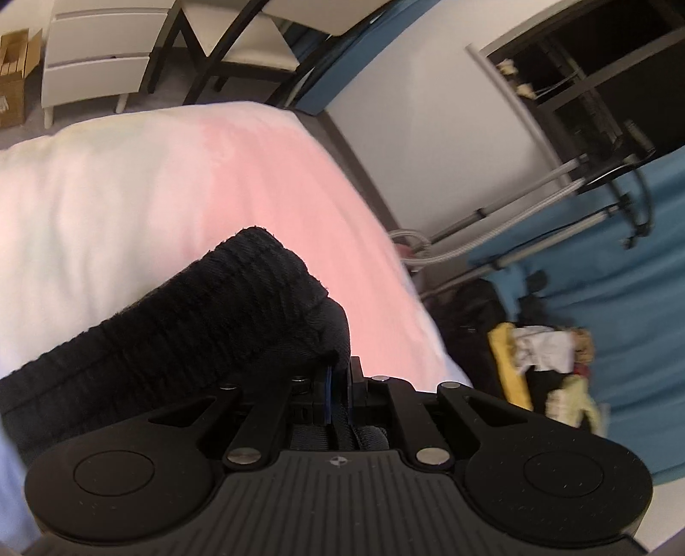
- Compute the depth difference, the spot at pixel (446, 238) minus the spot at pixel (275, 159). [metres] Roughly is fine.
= 0.86
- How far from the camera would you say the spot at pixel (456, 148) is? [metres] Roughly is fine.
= 1.18
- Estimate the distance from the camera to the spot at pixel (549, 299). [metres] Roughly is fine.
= 1.11
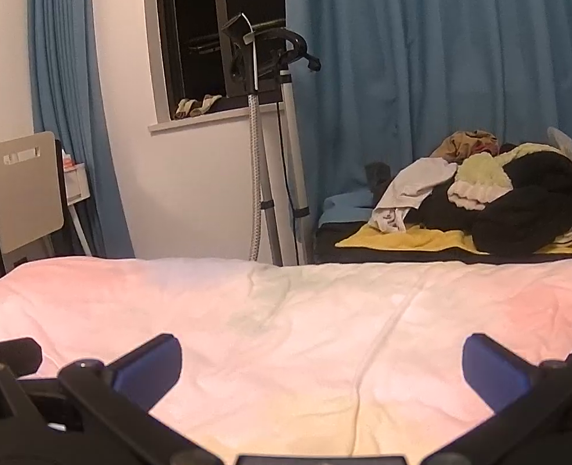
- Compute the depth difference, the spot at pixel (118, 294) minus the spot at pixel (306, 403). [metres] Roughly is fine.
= 0.24
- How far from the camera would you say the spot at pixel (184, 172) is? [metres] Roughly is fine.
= 1.84
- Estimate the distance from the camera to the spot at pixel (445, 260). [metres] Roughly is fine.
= 0.98
